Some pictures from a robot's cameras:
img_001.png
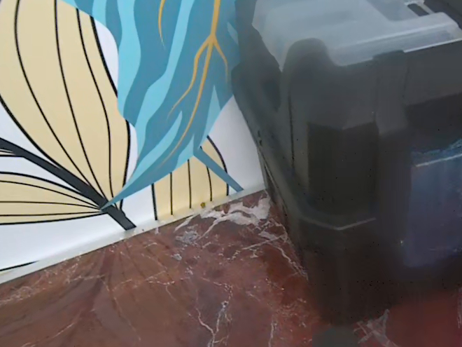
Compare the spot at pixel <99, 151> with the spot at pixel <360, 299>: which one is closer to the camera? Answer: The spot at pixel <360, 299>.
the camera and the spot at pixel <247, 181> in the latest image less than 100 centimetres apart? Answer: Yes.
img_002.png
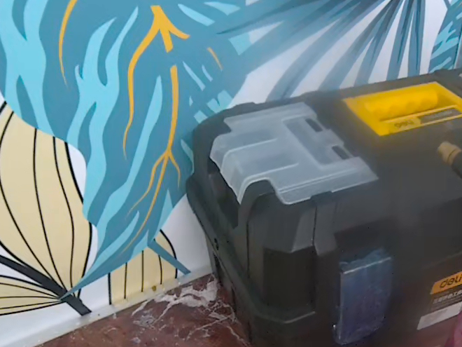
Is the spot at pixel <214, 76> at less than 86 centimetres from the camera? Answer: Yes.
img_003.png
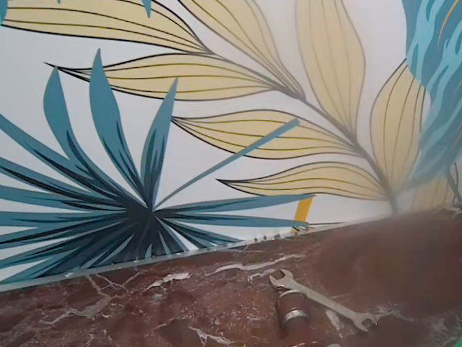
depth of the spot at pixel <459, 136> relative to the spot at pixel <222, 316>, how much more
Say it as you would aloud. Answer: Eleven centimetres.
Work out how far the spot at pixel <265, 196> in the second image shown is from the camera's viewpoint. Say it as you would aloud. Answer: Thirty-four centimetres.
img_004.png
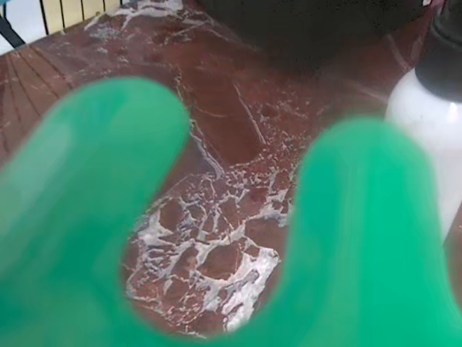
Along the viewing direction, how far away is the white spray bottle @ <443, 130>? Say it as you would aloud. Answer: Nineteen centimetres.
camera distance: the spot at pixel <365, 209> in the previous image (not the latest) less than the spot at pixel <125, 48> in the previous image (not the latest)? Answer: No.
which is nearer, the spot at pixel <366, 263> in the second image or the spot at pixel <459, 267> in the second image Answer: The spot at pixel <366, 263> in the second image.
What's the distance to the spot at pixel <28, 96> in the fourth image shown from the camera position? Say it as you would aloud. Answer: Thirty-eight centimetres.
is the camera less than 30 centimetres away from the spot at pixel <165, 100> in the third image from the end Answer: No.
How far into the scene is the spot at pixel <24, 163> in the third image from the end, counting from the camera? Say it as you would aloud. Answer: Forty-five centimetres.
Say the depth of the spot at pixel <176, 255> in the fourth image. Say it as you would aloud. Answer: Twenty-eight centimetres.
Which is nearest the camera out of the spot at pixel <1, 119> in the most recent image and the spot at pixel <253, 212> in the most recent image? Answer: The spot at pixel <253, 212> in the most recent image.
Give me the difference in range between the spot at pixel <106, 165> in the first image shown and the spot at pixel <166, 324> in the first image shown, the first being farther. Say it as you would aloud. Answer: Eight centimetres.
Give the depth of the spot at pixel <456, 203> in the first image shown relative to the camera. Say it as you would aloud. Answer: Twenty-six centimetres.
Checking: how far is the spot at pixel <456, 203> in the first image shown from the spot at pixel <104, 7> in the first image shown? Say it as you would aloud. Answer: Twenty-nine centimetres.
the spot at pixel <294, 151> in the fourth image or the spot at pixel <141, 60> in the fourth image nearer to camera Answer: The spot at pixel <294, 151> in the fourth image.
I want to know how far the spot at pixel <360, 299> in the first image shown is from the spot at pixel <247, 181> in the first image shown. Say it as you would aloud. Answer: Twenty-two centimetres.
